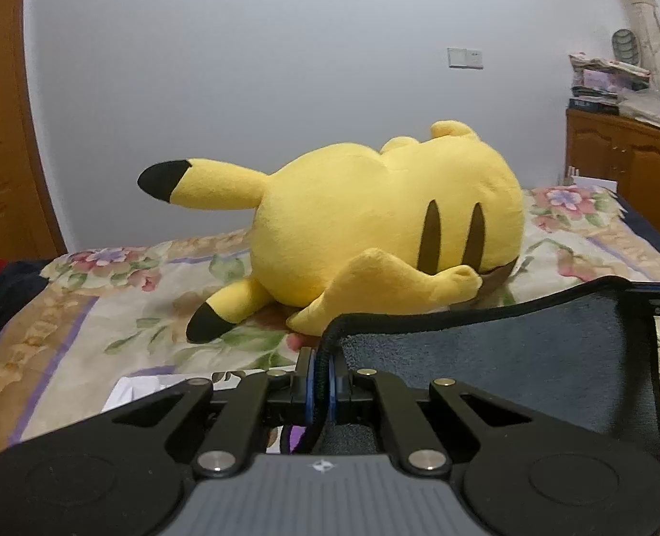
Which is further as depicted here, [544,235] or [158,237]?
[158,237]

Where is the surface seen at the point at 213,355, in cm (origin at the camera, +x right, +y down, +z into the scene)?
(-14.9, 11.2, 43.3)

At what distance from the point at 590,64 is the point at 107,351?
6.672ft

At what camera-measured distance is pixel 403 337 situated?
180 millimetres

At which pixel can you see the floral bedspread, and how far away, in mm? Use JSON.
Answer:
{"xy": [81, 314], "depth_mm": 491}

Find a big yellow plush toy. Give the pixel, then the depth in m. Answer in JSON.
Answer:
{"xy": [369, 224], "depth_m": 0.408}

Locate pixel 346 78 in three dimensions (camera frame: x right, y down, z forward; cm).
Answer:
(6.7, -76.6, 129.8)

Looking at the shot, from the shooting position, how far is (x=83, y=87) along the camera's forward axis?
1142mm

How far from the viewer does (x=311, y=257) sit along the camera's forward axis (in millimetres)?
400

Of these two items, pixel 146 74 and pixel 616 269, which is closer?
pixel 616 269

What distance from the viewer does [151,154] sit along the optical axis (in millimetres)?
1335

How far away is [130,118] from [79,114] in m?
0.281

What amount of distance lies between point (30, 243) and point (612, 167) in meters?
2.597

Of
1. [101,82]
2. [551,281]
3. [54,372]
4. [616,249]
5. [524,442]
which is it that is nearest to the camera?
[524,442]

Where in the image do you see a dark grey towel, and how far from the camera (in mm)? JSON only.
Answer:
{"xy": [503, 353], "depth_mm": 198}

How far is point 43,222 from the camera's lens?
49.09 inches

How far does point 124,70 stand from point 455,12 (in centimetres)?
143.6

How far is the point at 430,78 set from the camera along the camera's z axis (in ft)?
4.333

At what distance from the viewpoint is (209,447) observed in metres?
0.061

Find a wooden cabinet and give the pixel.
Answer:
(632,180)

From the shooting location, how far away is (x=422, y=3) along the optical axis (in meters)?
1.162
